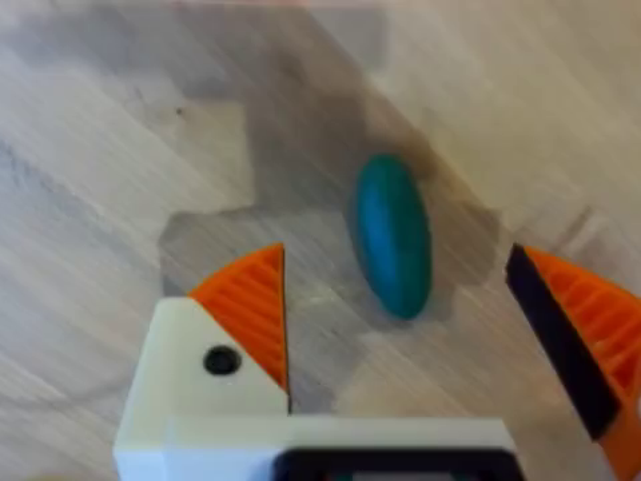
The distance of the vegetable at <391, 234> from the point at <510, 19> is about 12.5 cm.
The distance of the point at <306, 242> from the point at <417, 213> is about 5.9 cm.
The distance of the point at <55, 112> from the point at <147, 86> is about 4.3 cm.
